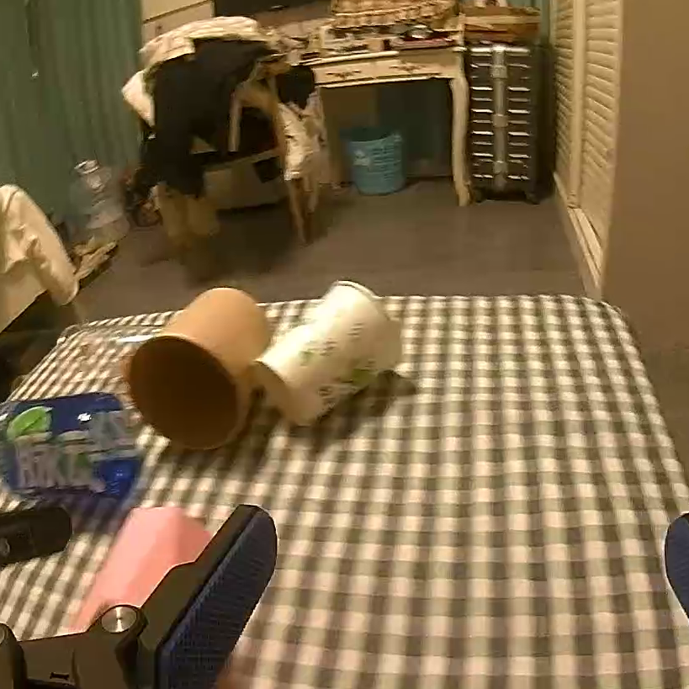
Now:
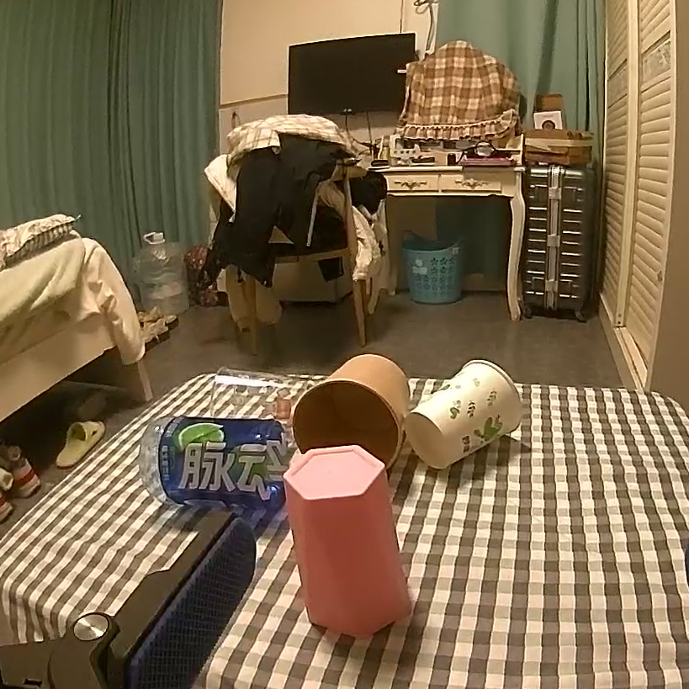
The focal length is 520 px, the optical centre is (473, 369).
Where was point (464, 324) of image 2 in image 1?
[411, 212]
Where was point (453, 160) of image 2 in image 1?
[387, 45]
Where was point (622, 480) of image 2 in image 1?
[531, 432]
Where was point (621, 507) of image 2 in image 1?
[526, 475]
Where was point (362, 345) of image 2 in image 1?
[301, 246]
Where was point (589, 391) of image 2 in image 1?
[503, 301]
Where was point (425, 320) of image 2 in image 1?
[371, 211]
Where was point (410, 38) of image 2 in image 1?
out of view
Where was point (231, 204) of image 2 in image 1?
[150, 120]
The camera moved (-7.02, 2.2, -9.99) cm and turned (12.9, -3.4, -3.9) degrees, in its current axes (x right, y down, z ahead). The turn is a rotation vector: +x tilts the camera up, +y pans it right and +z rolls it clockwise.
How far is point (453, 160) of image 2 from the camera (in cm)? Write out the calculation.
In image 1: (387, 45)
Lens distortion: too large to triangulate
Depth: about 228.4 cm
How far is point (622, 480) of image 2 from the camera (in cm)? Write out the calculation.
In image 1: (531, 432)
Lens distortion: too large to triangulate
Depth: about 39.7 cm
